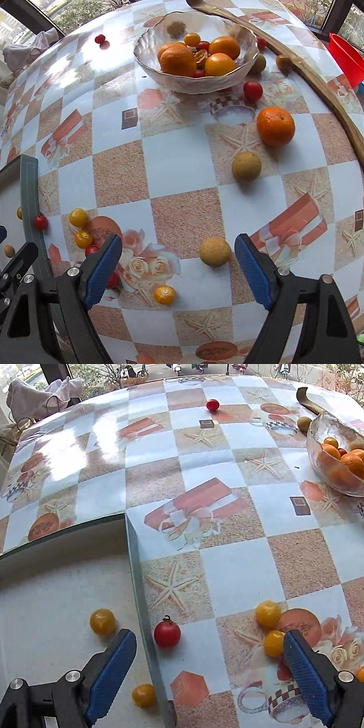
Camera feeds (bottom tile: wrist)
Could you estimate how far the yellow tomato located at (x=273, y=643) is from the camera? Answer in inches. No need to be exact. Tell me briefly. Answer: Looking through the camera, the yellow tomato located at (x=273, y=643) is about 6 inches away.
